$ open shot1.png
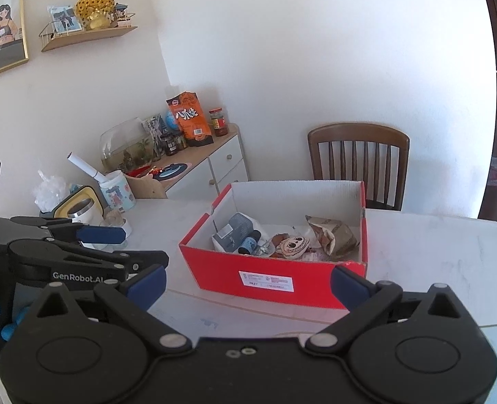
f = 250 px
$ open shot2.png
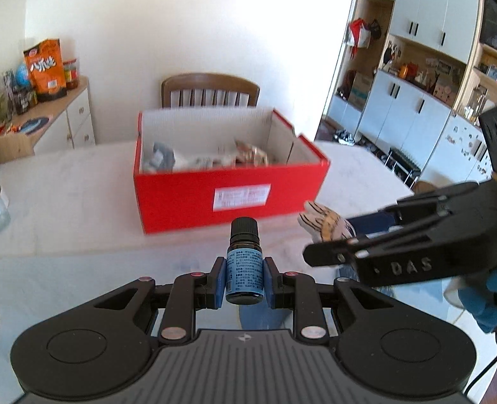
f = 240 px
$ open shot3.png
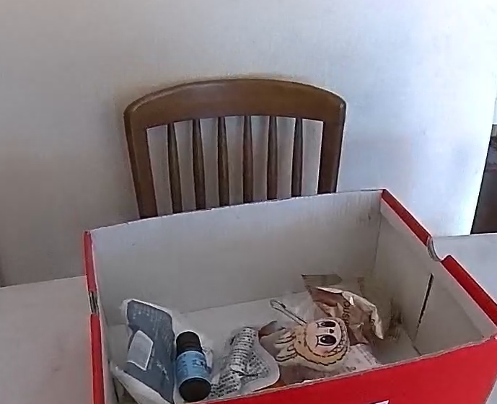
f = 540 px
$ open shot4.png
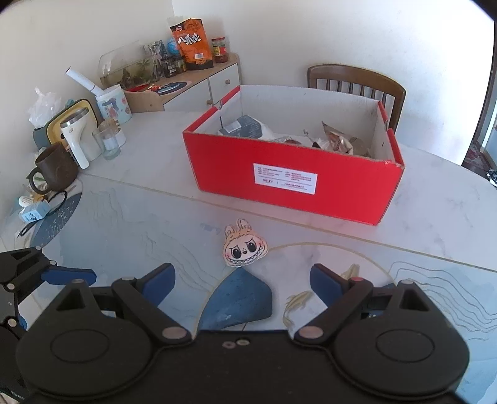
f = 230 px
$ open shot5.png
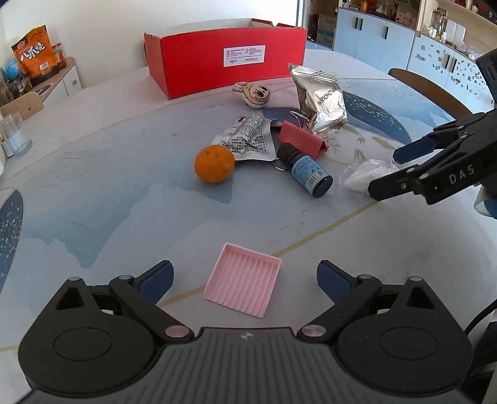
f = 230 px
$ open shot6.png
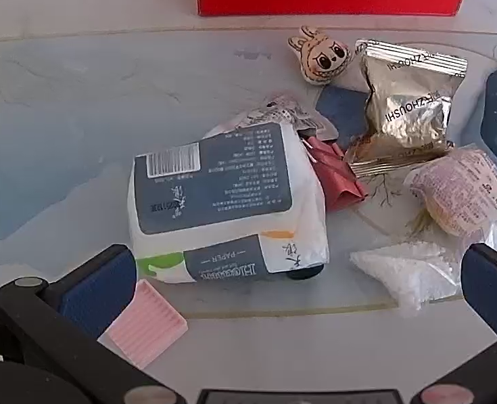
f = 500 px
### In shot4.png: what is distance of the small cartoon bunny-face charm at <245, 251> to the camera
Around 257 millimetres.

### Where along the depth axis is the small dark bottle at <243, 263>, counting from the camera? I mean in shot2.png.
Close to 129 millimetres.

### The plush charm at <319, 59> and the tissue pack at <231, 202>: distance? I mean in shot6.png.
It's about 179 millimetres.

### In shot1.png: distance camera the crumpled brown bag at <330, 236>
About 414 millimetres.

